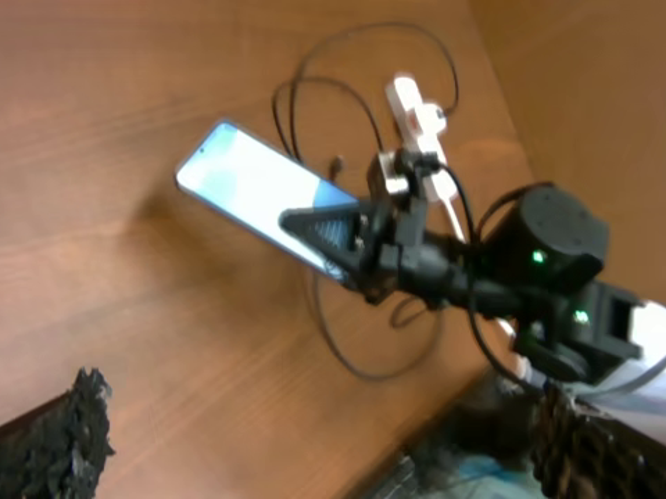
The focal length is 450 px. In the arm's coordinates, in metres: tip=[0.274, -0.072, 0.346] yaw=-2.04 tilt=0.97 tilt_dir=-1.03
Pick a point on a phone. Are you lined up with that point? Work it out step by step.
Phone: at (237, 175)
Spot straight below the gripper: (59, 397)
Error right in the picture ~ 0.083 m
Error up in the picture ~ 0.175 m
Picture right, in the arm's axes = (cos(yaw), sin(yaw)) = (cos(-2.04), sin(-2.04)) = (-0.452, -0.892)
Picture up, in the arm's axes = (-sin(yaw), cos(yaw)) = (0.892, -0.452)
Move = error right * picture right + error up * picture up = 0.083 * (-0.452, -0.892) + 0.175 * (0.892, -0.452) = (0.119, -0.153) m
Goal = tip + move = (0.274, -0.072) + (0.119, -0.153) = (0.393, -0.225) m
Length of the move = sqrt(0.119**2 + (-0.153)**2) = 0.194 m
Lined up (within 0.02 m)? 0.194 >= 0.02, so no
